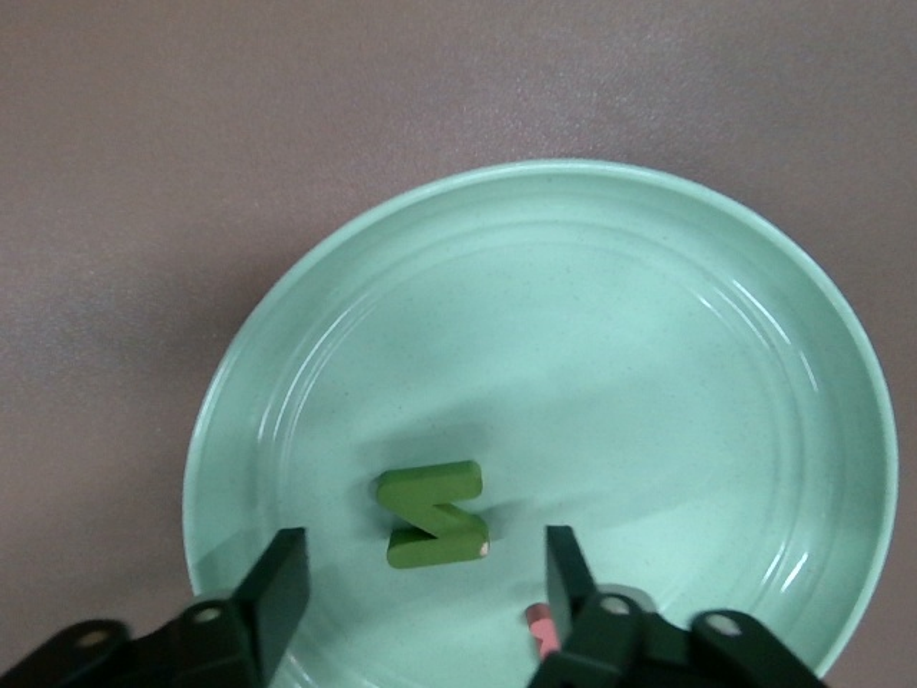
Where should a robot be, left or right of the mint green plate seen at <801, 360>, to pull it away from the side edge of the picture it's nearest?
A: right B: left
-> B
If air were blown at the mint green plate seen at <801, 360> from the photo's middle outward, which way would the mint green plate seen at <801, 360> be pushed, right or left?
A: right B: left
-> A
